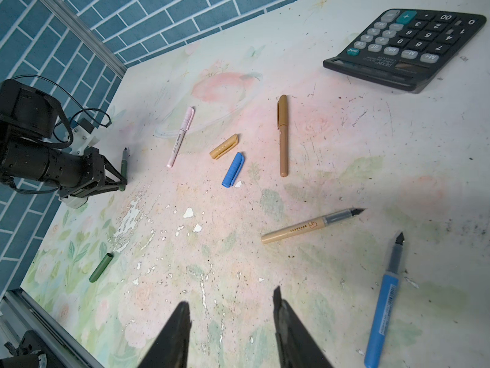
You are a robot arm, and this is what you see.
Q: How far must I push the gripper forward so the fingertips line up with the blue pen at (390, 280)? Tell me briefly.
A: 0.078 m or so.
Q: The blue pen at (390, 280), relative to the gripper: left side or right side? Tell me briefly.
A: Right, I think.
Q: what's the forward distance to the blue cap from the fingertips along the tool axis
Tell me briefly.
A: Close to 0.243 m.
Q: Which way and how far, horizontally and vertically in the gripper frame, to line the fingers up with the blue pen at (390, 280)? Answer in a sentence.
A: Shift 0.155 m to the right and 0.071 m down.
